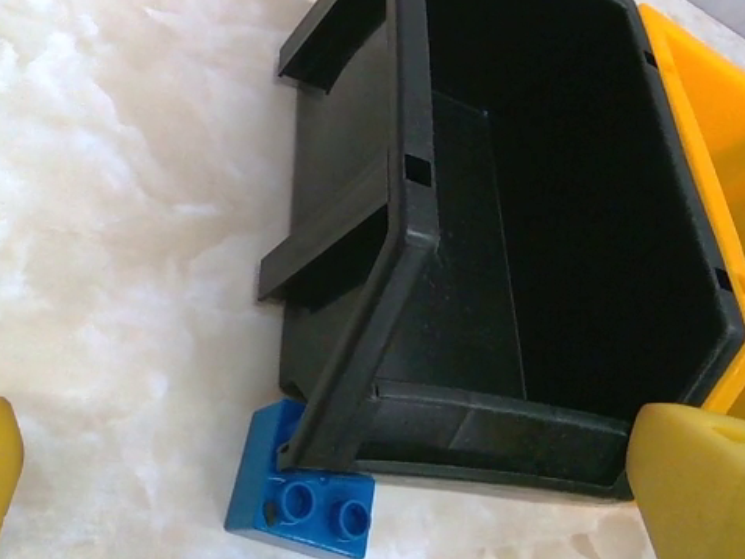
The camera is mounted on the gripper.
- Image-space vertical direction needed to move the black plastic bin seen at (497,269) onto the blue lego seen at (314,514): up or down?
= down
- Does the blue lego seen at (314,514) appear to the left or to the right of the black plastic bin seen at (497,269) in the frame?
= left
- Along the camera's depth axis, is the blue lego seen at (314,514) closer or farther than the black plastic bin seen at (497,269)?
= closer
